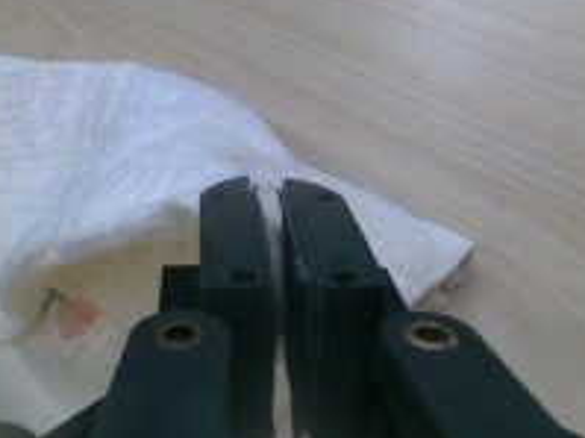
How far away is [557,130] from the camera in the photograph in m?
0.220

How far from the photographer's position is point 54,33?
325 millimetres

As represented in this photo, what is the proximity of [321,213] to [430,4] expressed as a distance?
20.9 cm

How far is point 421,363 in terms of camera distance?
0.223ft

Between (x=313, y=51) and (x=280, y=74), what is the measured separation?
1.9cm

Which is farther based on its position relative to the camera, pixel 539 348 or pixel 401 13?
pixel 401 13

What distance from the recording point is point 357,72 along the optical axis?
10.16 inches

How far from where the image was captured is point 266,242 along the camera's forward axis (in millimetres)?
88

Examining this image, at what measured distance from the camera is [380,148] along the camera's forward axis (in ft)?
0.750

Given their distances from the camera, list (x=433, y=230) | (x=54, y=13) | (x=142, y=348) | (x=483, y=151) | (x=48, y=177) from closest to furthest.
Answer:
(x=142, y=348), (x=433, y=230), (x=483, y=151), (x=48, y=177), (x=54, y=13)

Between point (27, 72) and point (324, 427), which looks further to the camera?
point (27, 72)

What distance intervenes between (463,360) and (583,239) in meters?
0.138

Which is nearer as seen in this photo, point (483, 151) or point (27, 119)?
point (483, 151)

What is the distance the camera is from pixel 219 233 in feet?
0.292

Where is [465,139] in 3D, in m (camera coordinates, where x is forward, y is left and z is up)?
(0.224, -0.058, 0.027)

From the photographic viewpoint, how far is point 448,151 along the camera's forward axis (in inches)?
8.72

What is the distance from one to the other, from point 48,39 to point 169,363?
0.302 m

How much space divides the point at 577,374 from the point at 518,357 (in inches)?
0.53

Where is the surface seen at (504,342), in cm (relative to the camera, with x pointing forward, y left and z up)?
(17.5, -5.4, -3.2)

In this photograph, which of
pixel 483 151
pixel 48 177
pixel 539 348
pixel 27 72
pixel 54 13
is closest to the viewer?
pixel 539 348

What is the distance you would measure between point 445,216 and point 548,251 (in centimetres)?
3.0

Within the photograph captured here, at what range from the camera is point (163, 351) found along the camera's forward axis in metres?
0.067

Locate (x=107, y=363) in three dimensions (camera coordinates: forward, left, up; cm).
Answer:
(18.5, 5.5, -4.3)
